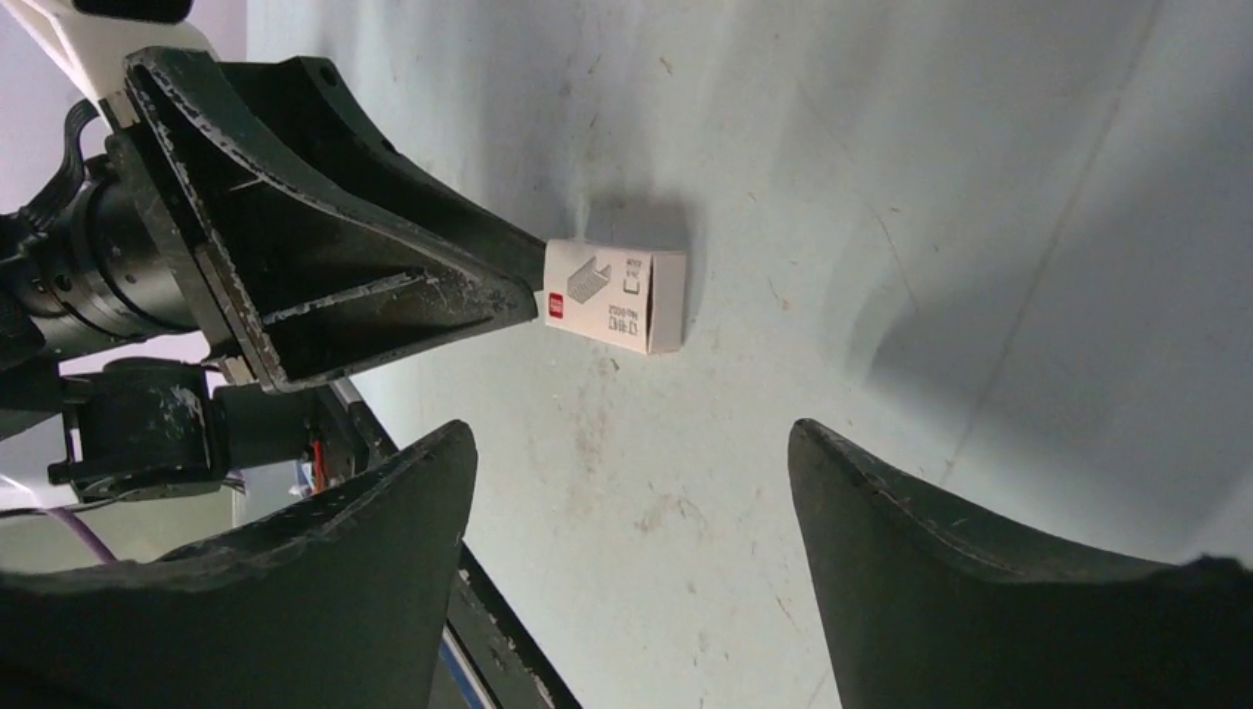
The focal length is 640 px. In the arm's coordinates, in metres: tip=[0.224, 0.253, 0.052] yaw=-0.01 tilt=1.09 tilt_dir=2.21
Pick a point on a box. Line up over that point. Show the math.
Box: pixel (610, 287)
Spot straight below the gripper: (757, 406)
Offset right in the image ≈ -0.042 m
Offset up in the image ≈ 0.035 m
Image right, in the arm's axes = (cos(yaw), sin(yaw)) = (cos(-0.01), sin(-0.01)) = (1.000, -0.010)
Image up, in the arm's axes = (-sin(yaw), cos(yaw)) = (0.010, 1.000)
Move = offset right × image right + offset up × image up = -0.042 × (1.000, -0.010) + 0.035 × (0.010, 1.000) = (-0.042, 0.035) m
Target = tip + move = (0.224, 0.253) + (-0.042, 0.035) = (0.182, 0.288) m
Distance to move = √((-0.042)² + 0.035²) = 0.055 m
Lined up before the move (within 0.02 m)? 0.055 ≥ 0.02, so no
